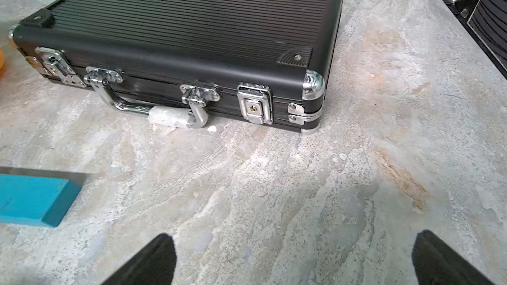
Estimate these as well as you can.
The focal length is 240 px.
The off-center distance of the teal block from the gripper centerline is 20.2 centimeters to the left.
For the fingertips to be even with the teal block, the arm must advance 6.2 centimeters.
